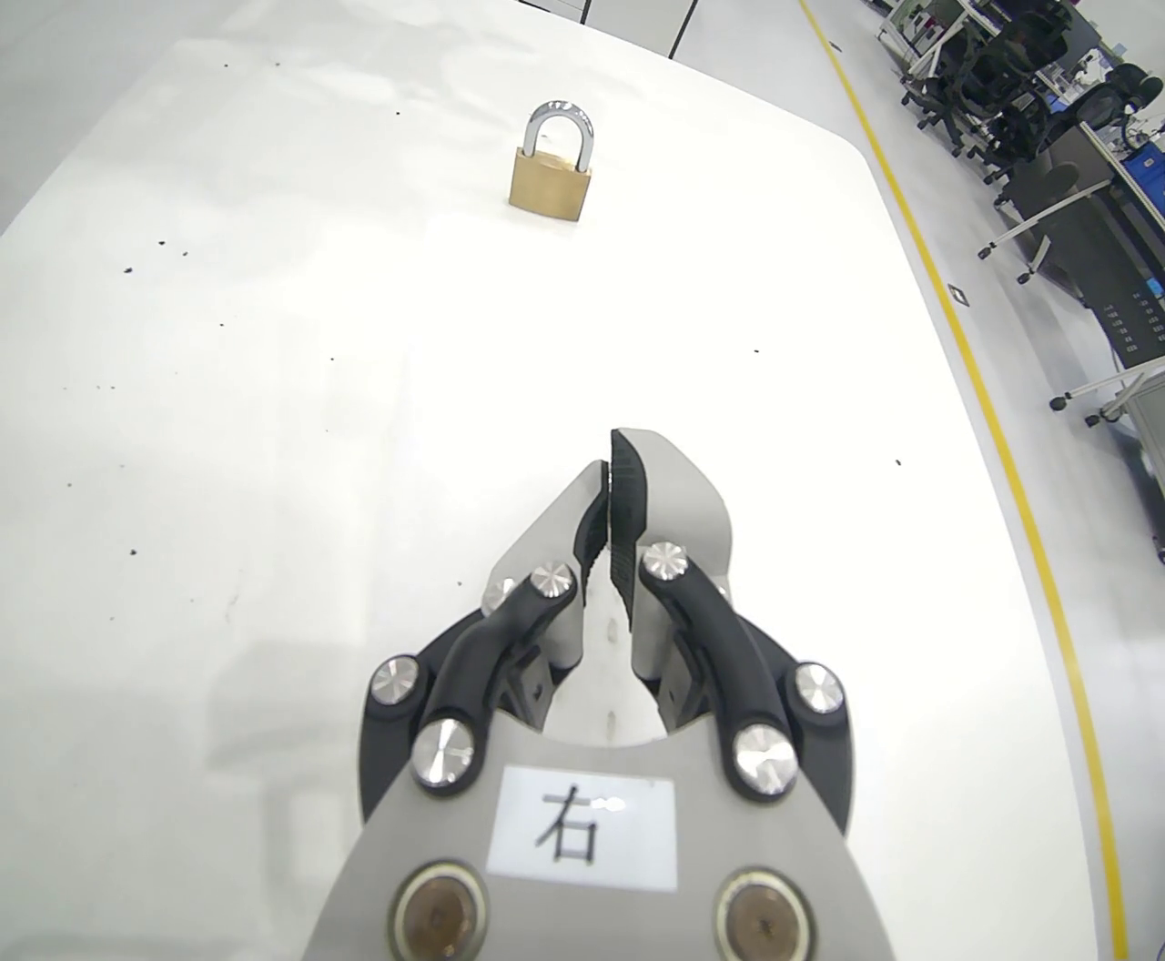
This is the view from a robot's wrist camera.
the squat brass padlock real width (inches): 1.7
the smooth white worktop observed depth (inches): 7.3
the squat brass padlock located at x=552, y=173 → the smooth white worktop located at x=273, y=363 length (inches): 7.3
